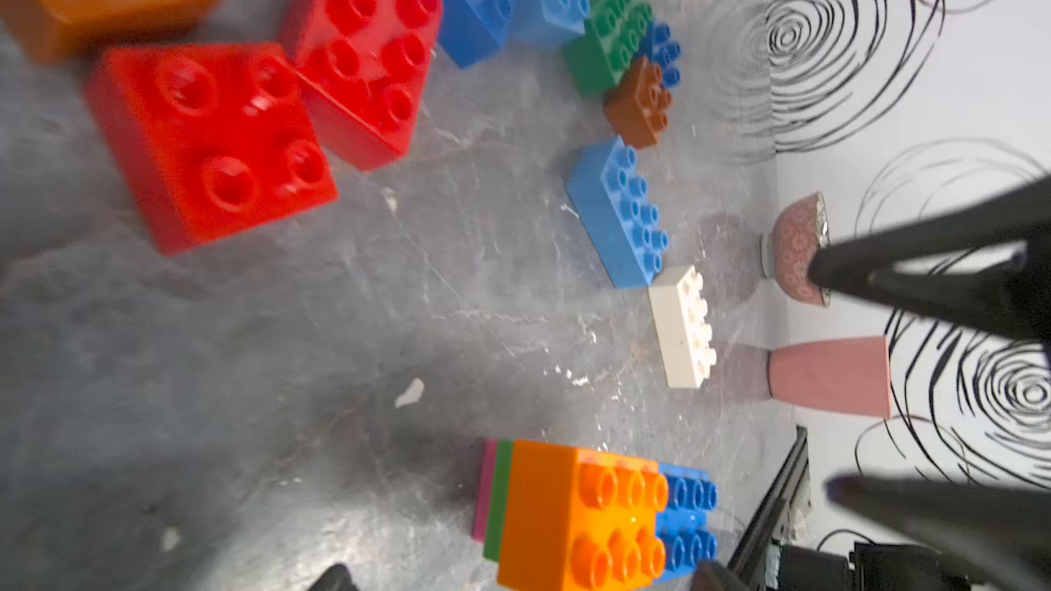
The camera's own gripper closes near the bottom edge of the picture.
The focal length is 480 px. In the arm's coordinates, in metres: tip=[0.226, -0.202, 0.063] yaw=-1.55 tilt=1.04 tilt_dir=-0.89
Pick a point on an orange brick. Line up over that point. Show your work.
Orange brick: pixel (576, 526)
Spot straight below the gripper: (353, 520)
Error right in the image ≈ 0.018 m
Error up in the image ≈ 0.005 m
Image right, in the arm's axes = (cos(yaw), sin(yaw)) = (cos(-1.55), sin(-1.55)) = (0.021, -1.000)
Image up, in the arm's axes = (-sin(yaw), cos(yaw)) = (1.000, 0.021)
Move = error right × image right + error up × image up = 0.018 × (0.021, -1.000) + 0.005 × (1.000, 0.021) = (0.005, -0.018) m
New position = tip + move = (0.226, -0.202) + (0.005, -0.018) = (0.231, -0.220) m
Length of the move = √(0.005² + (-0.018)²) = 0.019 m
Lined up before the move (within 0.02 m)? 0.019 < 0.02, so yes
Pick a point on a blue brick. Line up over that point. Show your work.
Blue brick: pixel (689, 526)
Spot straight below the gripper: (353, 520)
Error right in the image ≈ 0.092 m
Error up in the image ≈ -0.015 m
Image right, in the arm's axes = (cos(yaw), sin(yaw)) = (cos(-1.55), sin(-1.55)) = (0.021, -1.000)
Image up, in the arm's axes = (-sin(yaw), cos(yaw)) = (1.000, 0.021)
Move = error right × image right + error up × image up = 0.092 × (0.021, -1.000) + (-0.015) × (1.000, 0.021) = (-0.013, -0.092) m
New position = tip + move = (0.226, -0.202) + (-0.013, -0.092) = (0.213, -0.294) m
Length of the move = √((-0.013)² + (-0.092)²) = 0.093 m
Lined up before the move (within 0.02 m)? 0.093 ≥ 0.02, so no
